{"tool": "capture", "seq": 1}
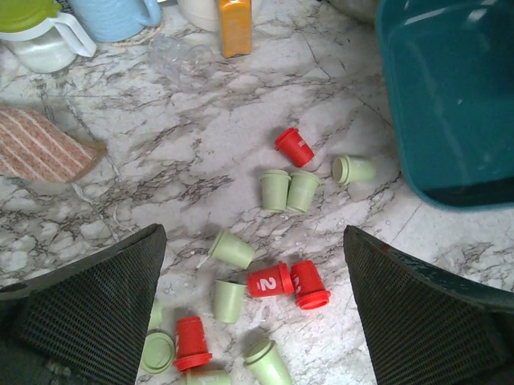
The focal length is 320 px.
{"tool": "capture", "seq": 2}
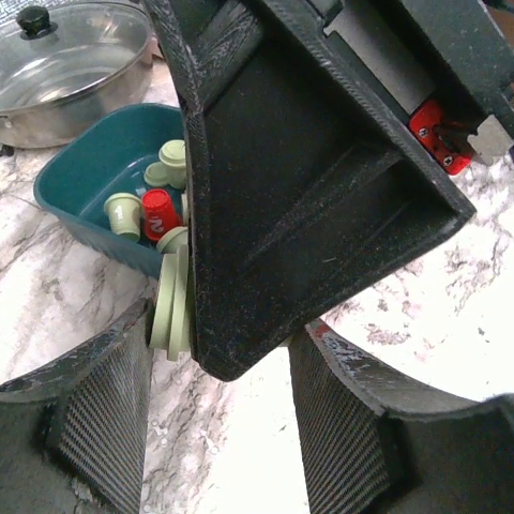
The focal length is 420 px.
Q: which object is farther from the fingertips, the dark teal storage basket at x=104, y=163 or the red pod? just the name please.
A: The dark teal storage basket
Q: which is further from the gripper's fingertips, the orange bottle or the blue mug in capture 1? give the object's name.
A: The blue mug
